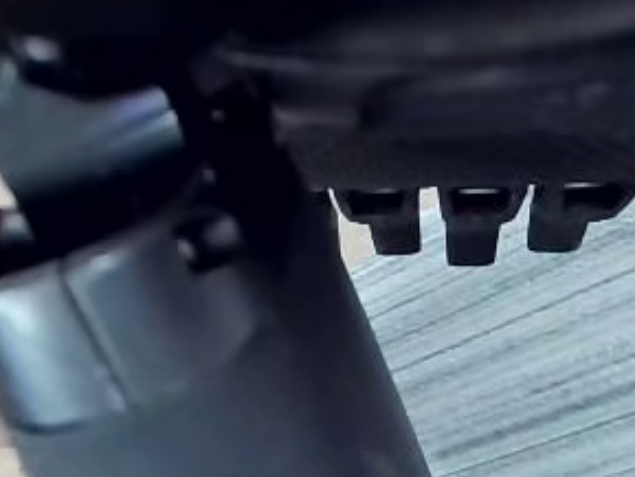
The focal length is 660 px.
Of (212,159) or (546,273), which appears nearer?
(212,159)

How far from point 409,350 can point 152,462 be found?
2.080ft

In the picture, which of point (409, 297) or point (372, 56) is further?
point (409, 297)

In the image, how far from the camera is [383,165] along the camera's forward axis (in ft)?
0.21

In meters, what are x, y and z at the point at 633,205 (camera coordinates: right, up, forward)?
(0.282, 0.030, 0.584)

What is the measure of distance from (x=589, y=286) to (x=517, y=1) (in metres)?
0.59

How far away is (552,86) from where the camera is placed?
5.2 centimetres

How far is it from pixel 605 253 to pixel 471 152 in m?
0.58

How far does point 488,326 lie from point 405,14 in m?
0.61

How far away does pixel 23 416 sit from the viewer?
0.05m

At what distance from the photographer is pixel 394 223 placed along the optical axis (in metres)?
0.13

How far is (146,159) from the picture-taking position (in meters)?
0.05

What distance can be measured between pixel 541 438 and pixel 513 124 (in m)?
0.59

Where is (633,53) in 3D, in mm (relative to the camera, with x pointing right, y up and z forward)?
(23, 13, 50)

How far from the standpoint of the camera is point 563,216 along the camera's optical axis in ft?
0.37

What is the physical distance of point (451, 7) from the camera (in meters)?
0.05

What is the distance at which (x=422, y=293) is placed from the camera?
2.215 feet

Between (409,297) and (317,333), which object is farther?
(409,297)

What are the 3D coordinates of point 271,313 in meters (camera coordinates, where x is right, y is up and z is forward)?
(-0.004, -0.006, 0.053)

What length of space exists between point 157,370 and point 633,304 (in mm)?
592

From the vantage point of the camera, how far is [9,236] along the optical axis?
0.06 meters
